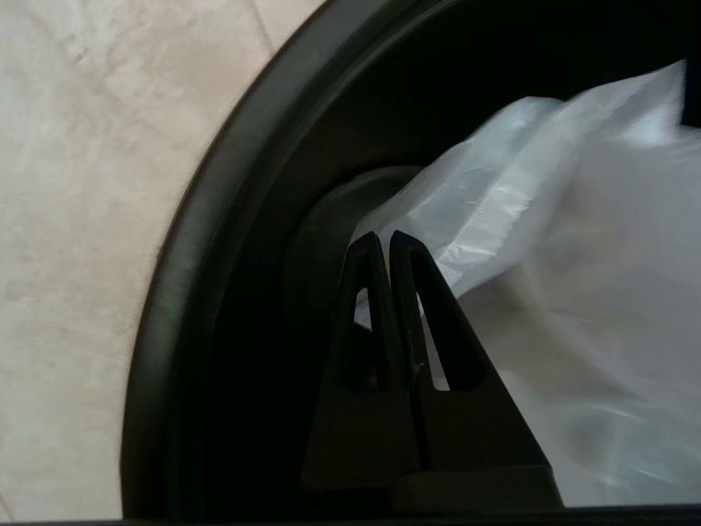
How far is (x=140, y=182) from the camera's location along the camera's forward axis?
338 mm

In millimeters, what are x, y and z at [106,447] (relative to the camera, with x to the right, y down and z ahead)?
(-182, 138, 349)

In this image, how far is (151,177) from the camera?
338 mm

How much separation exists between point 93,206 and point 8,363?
0.127m

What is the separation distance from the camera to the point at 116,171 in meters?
0.334

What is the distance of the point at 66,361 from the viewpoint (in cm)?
34.0

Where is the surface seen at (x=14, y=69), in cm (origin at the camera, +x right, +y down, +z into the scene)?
(-22.4, -12.9, 31.5)

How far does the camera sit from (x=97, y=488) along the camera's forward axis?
350 mm

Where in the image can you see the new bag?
(610, 255)

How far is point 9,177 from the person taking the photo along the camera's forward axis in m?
0.322

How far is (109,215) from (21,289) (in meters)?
0.080

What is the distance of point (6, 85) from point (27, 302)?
0.483ft

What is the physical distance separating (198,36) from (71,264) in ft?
0.605

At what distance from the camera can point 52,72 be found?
1.047 ft

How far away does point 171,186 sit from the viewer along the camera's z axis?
34.1 cm

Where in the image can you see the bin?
(201, 242)
